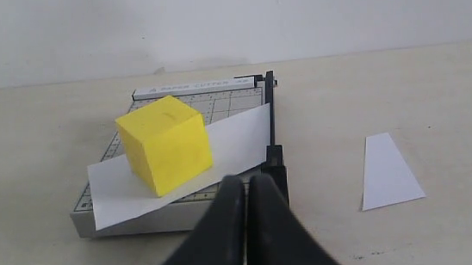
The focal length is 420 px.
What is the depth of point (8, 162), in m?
0.538
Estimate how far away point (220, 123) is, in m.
0.474
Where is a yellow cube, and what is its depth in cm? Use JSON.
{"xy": [164, 135], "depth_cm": 36.7}
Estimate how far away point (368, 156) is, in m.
0.448
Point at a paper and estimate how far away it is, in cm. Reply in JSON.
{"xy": [390, 181], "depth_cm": 40.9}
